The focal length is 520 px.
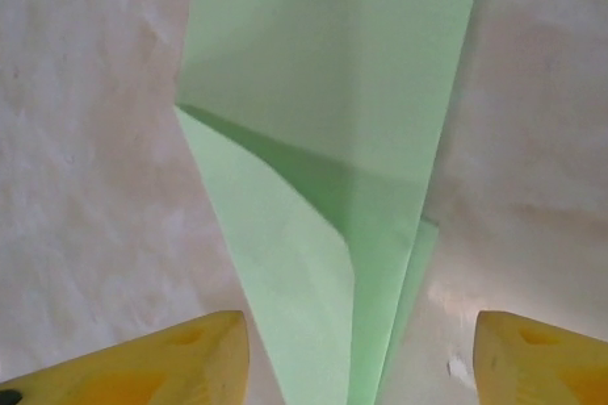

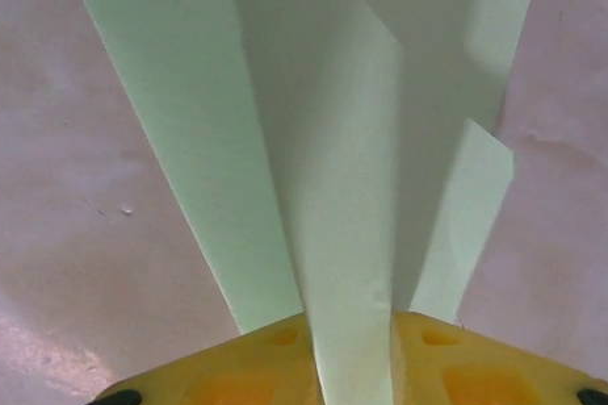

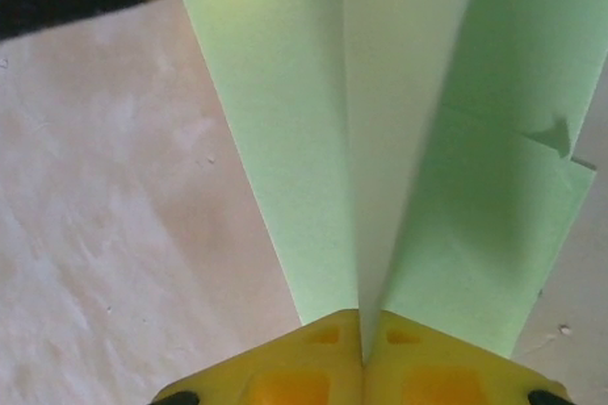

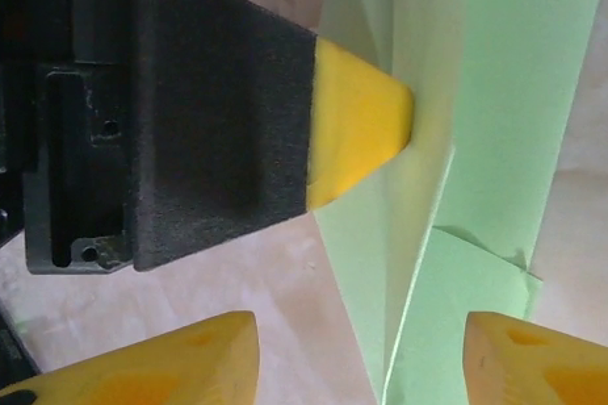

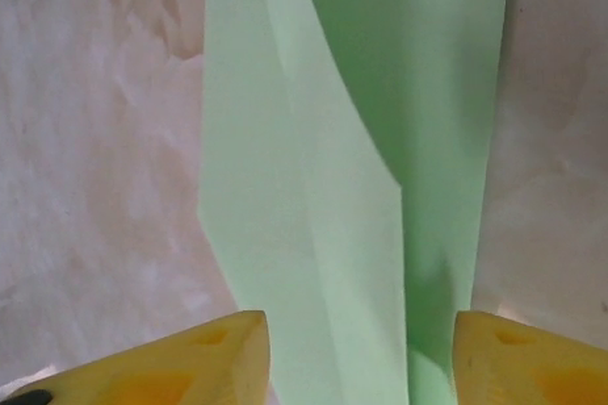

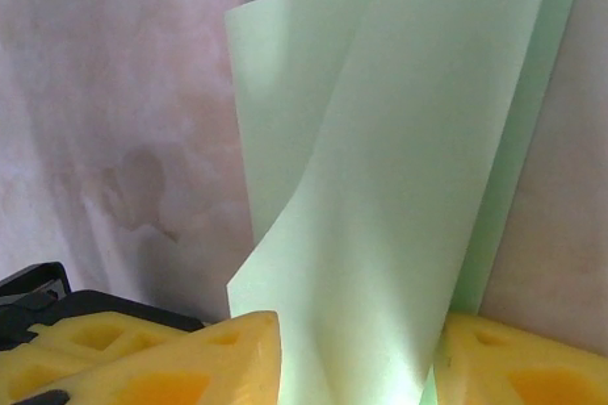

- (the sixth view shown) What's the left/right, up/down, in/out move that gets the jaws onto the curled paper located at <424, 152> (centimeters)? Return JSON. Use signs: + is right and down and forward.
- {"right_cm": 1.0, "down_cm": -3.5, "forward_cm": 0.4}
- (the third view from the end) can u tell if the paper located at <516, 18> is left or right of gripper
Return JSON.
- {"estimate": "right"}
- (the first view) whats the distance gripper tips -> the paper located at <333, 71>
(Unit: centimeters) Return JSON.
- {"estimate_cm": 7.2}
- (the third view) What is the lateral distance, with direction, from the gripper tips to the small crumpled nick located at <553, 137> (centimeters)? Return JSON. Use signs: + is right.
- {"right_cm": 3.0}
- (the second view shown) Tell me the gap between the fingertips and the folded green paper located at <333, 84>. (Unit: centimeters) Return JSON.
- {"estimate_cm": 5.2}
